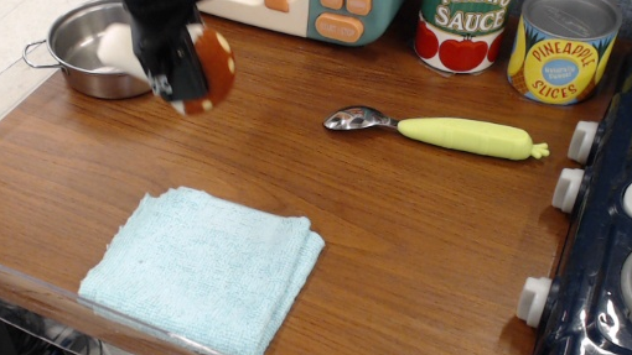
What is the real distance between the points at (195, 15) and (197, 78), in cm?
4.5
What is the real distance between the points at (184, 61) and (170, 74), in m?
0.016
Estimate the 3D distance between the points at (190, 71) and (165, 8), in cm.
3.6
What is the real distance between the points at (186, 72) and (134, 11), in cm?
4.2
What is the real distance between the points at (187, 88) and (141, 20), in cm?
5.4
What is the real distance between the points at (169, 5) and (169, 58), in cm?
2.7
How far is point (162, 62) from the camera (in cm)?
39.5
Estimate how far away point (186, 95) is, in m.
0.438
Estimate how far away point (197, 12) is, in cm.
43.8
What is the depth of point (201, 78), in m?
0.421
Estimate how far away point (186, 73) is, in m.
0.425
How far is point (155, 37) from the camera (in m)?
0.380
